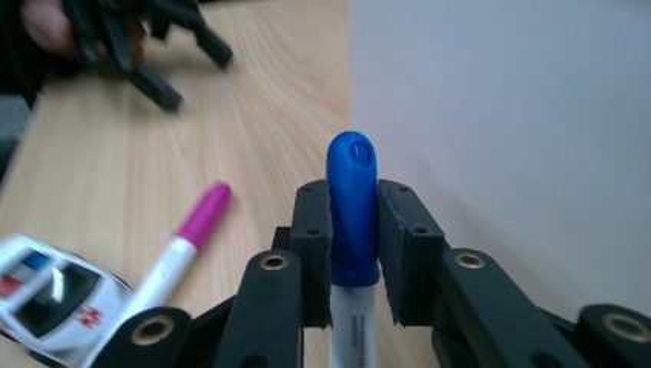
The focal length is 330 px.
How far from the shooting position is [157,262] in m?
0.174

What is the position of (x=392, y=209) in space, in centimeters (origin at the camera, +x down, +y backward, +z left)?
(0.6, -8.6, -1.7)

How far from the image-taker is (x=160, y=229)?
205mm

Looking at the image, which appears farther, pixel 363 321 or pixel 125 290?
pixel 125 290

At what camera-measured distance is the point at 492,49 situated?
9.3 cm

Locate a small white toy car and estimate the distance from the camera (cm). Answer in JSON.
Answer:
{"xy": [48, 296], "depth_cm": 14.2}

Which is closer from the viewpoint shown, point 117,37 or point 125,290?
point 125,290

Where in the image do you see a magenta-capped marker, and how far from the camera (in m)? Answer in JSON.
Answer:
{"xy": [189, 233], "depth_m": 0.182}

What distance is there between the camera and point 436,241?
0.242 ft

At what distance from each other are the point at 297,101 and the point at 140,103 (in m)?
0.143

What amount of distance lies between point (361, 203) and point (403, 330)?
0.094 meters

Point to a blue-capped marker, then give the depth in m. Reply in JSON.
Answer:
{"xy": [350, 163], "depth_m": 0.102}

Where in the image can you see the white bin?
(498, 138)

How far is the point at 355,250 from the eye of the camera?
0.096 m

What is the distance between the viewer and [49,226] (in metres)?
0.208

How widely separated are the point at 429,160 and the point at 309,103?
0.573ft

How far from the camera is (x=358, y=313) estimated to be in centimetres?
10.0

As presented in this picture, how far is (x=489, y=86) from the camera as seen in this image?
98 mm

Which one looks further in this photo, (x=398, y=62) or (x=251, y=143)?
(x=251, y=143)

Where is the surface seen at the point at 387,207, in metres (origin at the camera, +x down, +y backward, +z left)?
(0.006, -0.089, -0.017)

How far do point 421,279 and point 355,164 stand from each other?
4.0 centimetres
